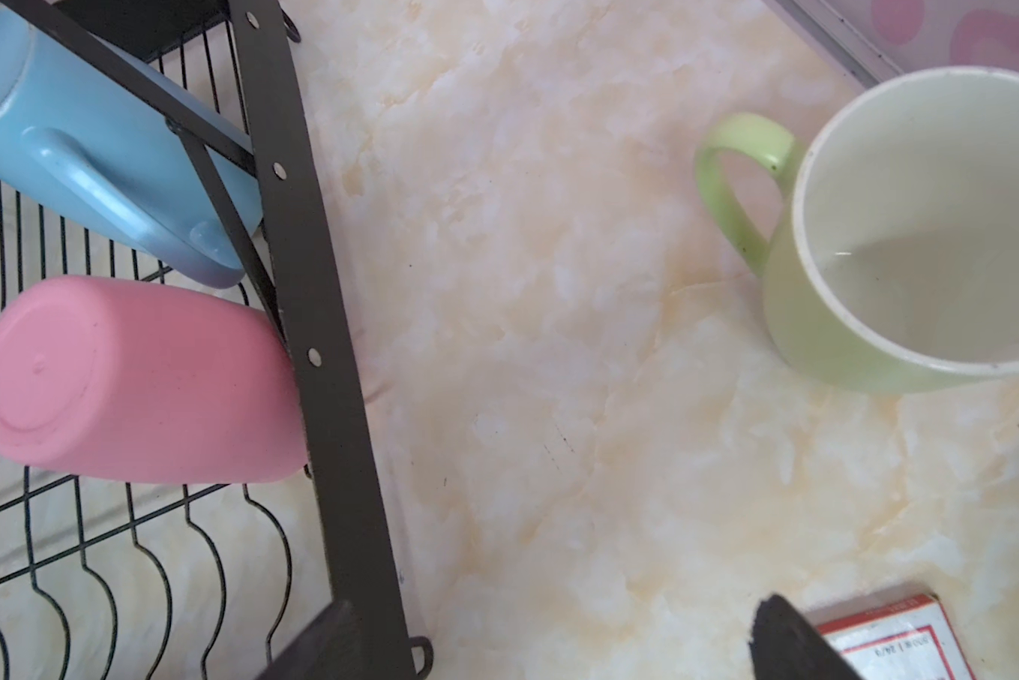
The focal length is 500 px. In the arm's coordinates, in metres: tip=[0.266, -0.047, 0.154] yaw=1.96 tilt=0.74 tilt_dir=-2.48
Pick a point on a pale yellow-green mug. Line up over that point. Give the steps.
Pale yellow-green mug: at (911, 229)
Where the gripper would land: (625, 538)
Error right in the picture ≈ 0.122 m
Error up in the picture ≈ 0.119 m
Picture right, in the arm's axes = (cos(yaw), sin(yaw)) = (cos(1.96), sin(1.96)) = (-0.379, 0.925)
Picture up, in the arm's axes = (-sin(yaw), cos(yaw)) = (-0.925, -0.379)
Move = error right × picture right + error up × picture up = 0.122 × (-0.379, 0.925) + 0.119 × (-0.925, -0.379) = (-0.156, 0.068) m
Goal = tip + move = (0.266, -0.047) + (-0.156, 0.068) = (0.110, 0.021) m
Length of the move = √((-0.156)² + 0.068²) = 0.170 m
Lined up before the move (within 0.02 m)? 0.170 ≥ 0.02, so no
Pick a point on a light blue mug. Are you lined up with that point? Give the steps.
Light blue mug: at (22, 103)
Where the gripper would land: (625, 538)
Error right in the picture ≈ -0.209 m
Error up in the picture ≈ 0.152 m
Picture right, in the arm's axes = (cos(yaw), sin(yaw)) = (cos(1.96), sin(1.96)) = (-0.379, 0.925)
Picture up, in the arm's axes = (-sin(yaw), cos(yaw)) = (-0.925, -0.379)
Move = error right × picture right + error up × picture up = -0.209 × (-0.379, 0.925) + 0.152 × (-0.925, -0.379) = (-0.061, -0.251) m
Goal = tip + move = (0.266, -0.047) + (-0.061, -0.251) = (0.205, -0.298) m
Length of the move = √((-0.061)² + (-0.251)²) = 0.258 m
Lined up (within 0.02 m)? 0.258 ≥ 0.02, so no
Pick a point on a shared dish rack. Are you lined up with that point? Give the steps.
Shared dish rack: at (82, 632)
Where the gripper would land: (625, 538)
Error right in the picture ≈ -0.287 m
Error up in the picture ≈ -0.052 m
Picture right, in the arm's axes = (cos(yaw), sin(yaw)) = (cos(1.96), sin(1.96)) = (-0.379, 0.925)
Picture up, in the arm's axes = (-sin(yaw), cos(yaw)) = (-0.925, -0.379)
Move = error right × picture right + error up × picture up = -0.287 × (-0.379, 0.925) + (-0.052) × (-0.925, -0.379) = (0.157, -0.246) m
Goal = tip + move = (0.266, -0.047) + (0.157, -0.246) = (0.423, -0.293) m
Length of the move = √(0.157² + (-0.246)²) = 0.292 m
Lined up (within 0.02 m)? 0.292 ≥ 0.02, so no
